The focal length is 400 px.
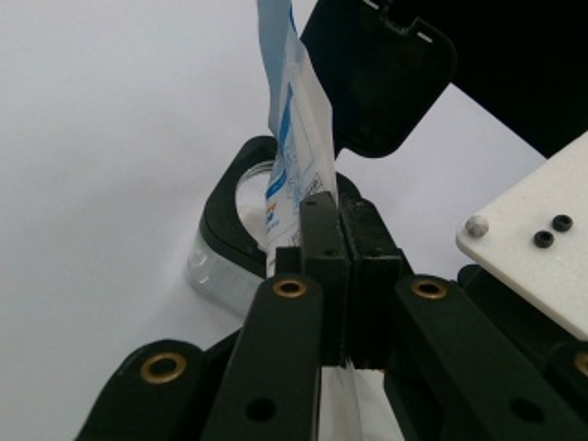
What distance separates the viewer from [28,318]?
211 mm

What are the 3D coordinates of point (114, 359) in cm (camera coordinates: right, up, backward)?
(-9.7, -7.5, -21.6)

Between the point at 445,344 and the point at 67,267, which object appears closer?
the point at 445,344

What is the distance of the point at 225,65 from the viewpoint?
35.5cm

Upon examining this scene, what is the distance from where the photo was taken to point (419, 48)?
18.3 centimetres

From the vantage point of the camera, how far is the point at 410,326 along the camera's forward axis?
0.223 ft

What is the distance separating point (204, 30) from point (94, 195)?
200 millimetres

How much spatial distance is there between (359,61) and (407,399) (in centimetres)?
16.4

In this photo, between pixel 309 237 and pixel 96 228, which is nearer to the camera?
pixel 309 237

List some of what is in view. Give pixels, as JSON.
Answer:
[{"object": "clear container", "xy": [221, 252]}]

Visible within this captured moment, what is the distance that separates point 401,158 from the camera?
1.232 feet

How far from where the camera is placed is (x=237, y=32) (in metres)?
0.382

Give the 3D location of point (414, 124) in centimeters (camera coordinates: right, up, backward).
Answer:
(6.2, 5.0, -20.6)

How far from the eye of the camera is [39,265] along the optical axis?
22.5 cm

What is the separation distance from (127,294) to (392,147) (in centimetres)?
17.3

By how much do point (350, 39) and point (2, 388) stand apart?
23.8 centimetres

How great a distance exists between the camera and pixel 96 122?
0.925ft

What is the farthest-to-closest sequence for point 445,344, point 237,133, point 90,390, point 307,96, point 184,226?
point 237,133, point 184,226, point 90,390, point 307,96, point 445,344
